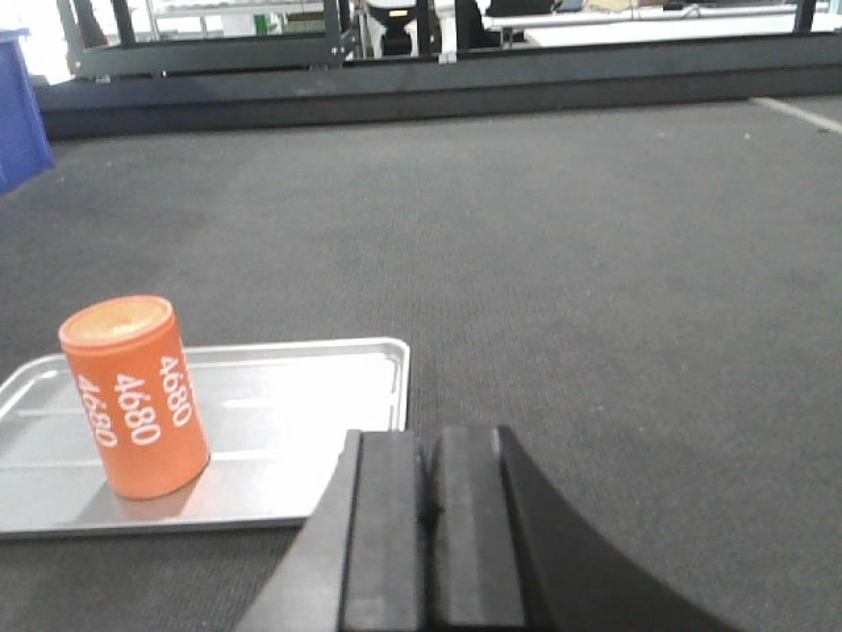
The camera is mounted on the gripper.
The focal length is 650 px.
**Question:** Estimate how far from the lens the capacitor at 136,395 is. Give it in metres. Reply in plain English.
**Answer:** In this image, the depth of the capacitor at 136,395 is roughly 0.277 metres.

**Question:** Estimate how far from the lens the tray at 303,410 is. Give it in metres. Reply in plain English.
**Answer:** In this image, the depth of the tray at 303,410 is roughly 0.351 metres.

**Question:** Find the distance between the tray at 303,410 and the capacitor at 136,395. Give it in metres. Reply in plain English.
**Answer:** distance from the tray at 303,410 to the capacitor at 136,395 is roughly 0.096 metres

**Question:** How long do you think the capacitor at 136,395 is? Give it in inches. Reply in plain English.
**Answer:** Measured end to end, the capacitor at 136,395 is approximately 3.6 inches.

